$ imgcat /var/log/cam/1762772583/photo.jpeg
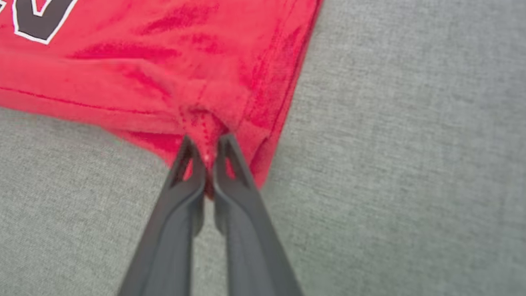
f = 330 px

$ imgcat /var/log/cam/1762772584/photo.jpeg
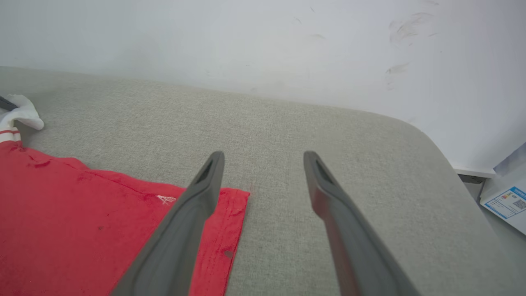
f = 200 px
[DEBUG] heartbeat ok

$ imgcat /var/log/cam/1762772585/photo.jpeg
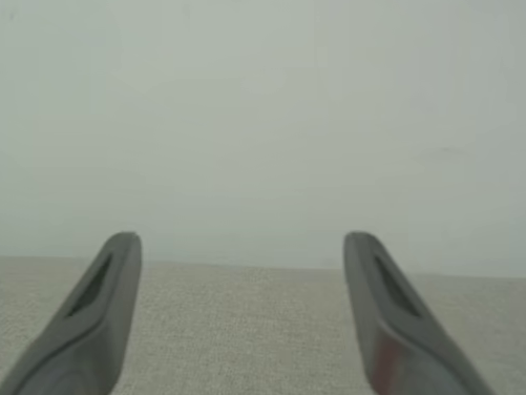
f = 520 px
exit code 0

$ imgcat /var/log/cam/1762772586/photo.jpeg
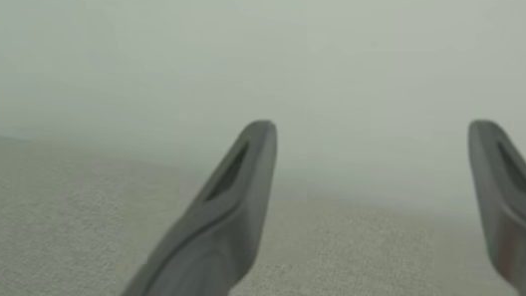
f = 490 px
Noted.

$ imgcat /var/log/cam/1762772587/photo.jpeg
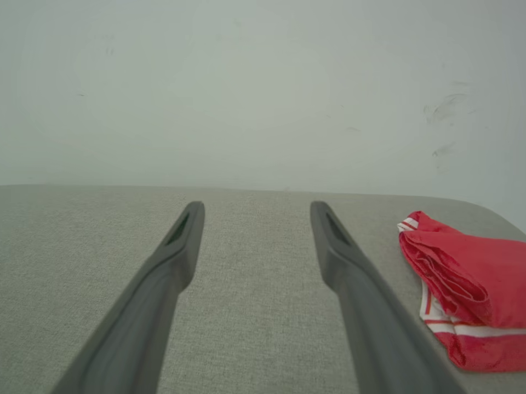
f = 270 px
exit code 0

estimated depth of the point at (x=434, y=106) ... 563 millimeters
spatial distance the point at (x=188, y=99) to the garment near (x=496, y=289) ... 616 millimeters
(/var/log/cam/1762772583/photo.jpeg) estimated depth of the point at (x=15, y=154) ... 164 millimeters
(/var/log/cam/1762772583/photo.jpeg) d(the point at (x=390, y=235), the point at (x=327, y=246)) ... 25 millimeters
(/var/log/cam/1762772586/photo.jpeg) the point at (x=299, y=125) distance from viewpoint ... 699 millimeters
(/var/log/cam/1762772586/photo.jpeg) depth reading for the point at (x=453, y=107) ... 591 millimeters
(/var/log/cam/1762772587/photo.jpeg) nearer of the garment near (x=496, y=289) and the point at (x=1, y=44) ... the garment near (x=496, y=289)
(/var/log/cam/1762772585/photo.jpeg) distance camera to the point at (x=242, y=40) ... 617 millimeters
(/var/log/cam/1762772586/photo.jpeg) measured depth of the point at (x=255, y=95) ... 710 millimeters
